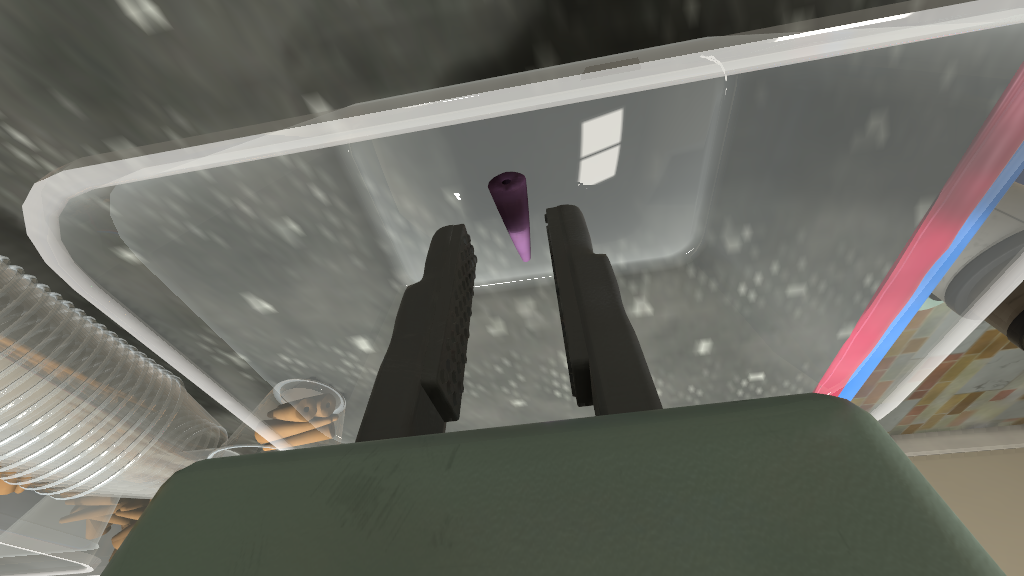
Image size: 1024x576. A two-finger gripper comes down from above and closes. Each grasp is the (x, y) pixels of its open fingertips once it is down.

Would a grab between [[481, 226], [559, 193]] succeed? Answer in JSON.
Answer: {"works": true}

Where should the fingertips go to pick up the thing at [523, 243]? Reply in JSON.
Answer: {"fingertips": [[480, 228], [563, 200]]}

